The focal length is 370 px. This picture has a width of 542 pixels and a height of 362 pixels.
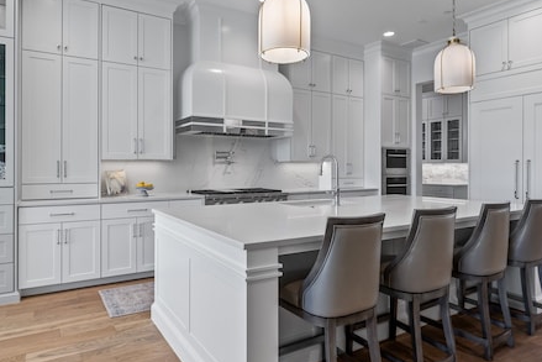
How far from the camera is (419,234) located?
1954 mm

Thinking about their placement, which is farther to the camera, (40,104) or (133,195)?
(133,195)

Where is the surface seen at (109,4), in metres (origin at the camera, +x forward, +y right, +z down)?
(3.71, -1.68, -1.83)

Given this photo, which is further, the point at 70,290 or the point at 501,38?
the point at 501,38

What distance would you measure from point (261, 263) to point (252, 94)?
10.4 ft

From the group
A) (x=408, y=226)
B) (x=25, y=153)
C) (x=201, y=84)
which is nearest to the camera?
(x=408, y=226)

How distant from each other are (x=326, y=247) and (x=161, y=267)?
1492 millimetres

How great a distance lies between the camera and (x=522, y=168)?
4.22 meters

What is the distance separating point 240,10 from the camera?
4406 millimetres

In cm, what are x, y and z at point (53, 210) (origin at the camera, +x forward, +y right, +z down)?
(333, -199, 27)

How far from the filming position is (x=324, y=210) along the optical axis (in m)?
2.59

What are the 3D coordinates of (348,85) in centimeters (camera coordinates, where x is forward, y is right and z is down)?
(571, 118, -147)

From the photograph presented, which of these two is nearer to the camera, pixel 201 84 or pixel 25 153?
pixel 25 153

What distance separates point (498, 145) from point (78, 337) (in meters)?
4.64

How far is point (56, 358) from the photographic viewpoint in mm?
2277

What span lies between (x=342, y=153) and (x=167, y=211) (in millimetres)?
3709

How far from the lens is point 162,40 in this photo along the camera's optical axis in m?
4.06

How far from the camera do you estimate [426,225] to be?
1.95 meters

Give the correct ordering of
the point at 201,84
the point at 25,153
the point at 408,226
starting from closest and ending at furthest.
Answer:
the point at 408,226
the point at 25,153
the point at 201,84

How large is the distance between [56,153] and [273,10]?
266cm

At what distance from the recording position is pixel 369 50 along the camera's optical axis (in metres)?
5.77

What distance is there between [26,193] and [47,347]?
5.27 feet

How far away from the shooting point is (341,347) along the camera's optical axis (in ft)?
7.80
